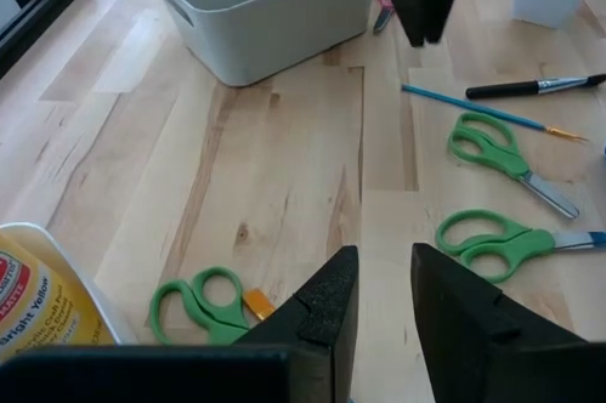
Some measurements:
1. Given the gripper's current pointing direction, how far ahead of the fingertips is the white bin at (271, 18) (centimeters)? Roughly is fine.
Approx. 27cm
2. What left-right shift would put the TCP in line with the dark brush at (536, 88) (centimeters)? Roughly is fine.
Right: 16cm
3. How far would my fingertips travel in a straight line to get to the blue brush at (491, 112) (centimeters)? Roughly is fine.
Approx. 28cm
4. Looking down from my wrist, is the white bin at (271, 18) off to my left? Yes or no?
Yes
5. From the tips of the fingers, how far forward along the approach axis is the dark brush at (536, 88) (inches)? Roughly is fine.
Approx. 11in
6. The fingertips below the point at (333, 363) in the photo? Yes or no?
No
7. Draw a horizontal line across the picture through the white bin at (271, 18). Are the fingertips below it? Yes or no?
Yes
